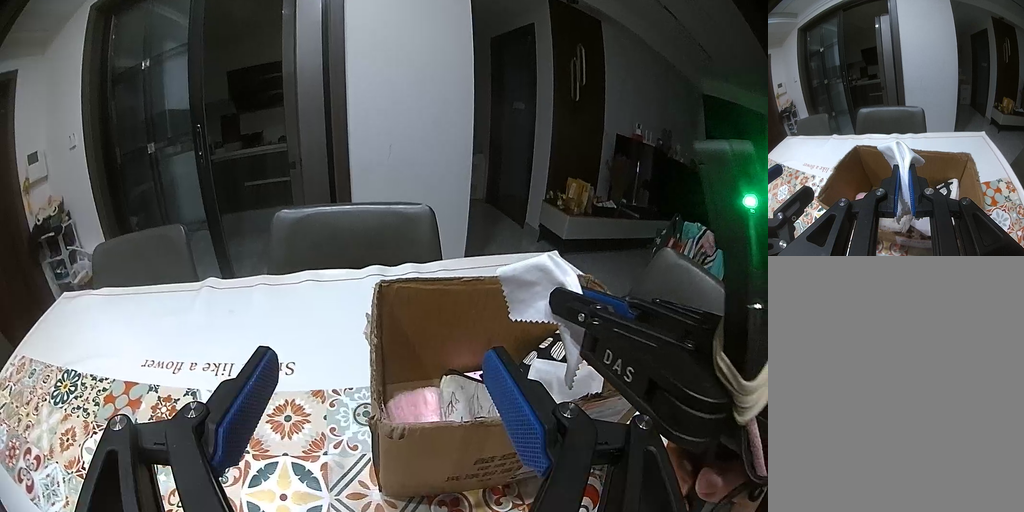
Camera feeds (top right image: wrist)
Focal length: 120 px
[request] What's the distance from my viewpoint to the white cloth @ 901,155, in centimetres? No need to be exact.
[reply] 12 centimetres.
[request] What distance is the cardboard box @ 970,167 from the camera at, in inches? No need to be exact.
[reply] 7 inches.
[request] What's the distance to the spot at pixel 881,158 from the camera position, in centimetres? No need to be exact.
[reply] 24 centimetres.
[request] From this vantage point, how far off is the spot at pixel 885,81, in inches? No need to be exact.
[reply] 57 inches.
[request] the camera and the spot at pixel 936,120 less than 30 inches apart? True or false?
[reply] False.
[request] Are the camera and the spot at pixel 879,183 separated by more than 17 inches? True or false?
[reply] False.
